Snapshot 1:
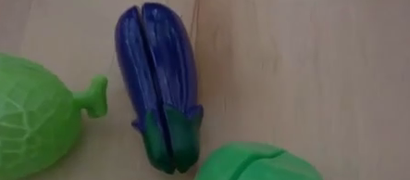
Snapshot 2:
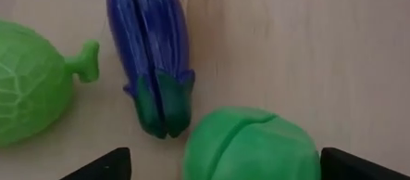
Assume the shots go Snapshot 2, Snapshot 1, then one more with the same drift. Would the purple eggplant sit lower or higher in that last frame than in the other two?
lower
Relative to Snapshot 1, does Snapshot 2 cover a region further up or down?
down
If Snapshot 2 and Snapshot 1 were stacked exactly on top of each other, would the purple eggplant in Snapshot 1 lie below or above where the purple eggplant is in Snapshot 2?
below
